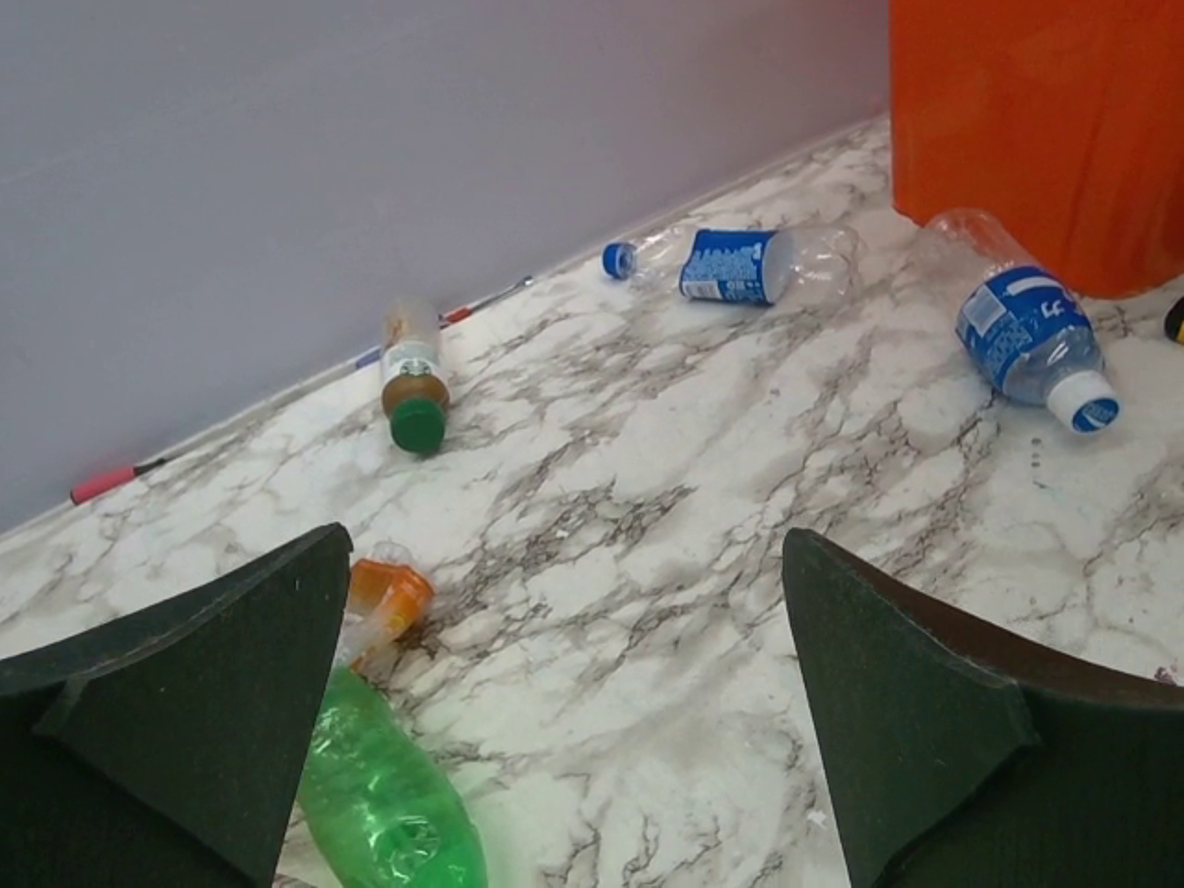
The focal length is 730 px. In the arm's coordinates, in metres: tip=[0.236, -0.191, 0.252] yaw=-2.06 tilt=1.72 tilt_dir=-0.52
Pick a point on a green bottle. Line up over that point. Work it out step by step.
Green bottle: at (383, 813)
Spot straight below the gripper: below the picture
Offset right in the picture ~ -0.129 m
Offset up in the picture ~ 0.030 m
Picture right, in the arm's axes = (cos(yaw), sin(yaw)) = (cos(-2.06), sin(-2.06)) = (-0.470, -0.883)
Picture up, in the arm's axes = (-sin(yaw), cos(yaw)) = (0.883, -0.470)
Move = offset right * picture right + offset up * picture up = -0.129 * (-0.470, -0.883) + 0.030 * (0.883, -0.470) = (0.087, 0.100) m
Target = tip + move = (0.236, -0.191) + (0.087, 0.100) = (0.323, -0.091) m
Distance to move = sqrt(0.087**2 + 0.100**2) = 0.133 m
Lined up before the move (within 0.02 m)? 0.133 >= 0.02, so no
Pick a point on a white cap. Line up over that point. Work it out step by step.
White cap: at (1083, 398)
Spot straight below the gripper: below the picture
Offset right in the picture ~ 0.240 m
Offset up in the picture ~ 0.219 m
Picture right, in the arm's axes = (cos(yaw), sin(yaw)) = (cos(-2.06), sin(-2.06)) = (-0.470, -0.883)
Picture up, in the arm's axes = (-sin(yaw), cos(yaw)) = (0.883, -0.470)
Move = offset right * picture right + offset up * picture up = 0.240 * (-0.470, -0.883) + 0.219 * (0.883, -0.470) = (0.081, -0.315) m
Target = tip + move = (0.236, -0.191) + (0.081, -0.315) = (0.317, -0.506) m
Distance to move = sqrt(0.081**2 + (-0.315)**2) = 0.325 m
Lined up before the move (within 0.02 m)? 0.325 >= 0.02, so no
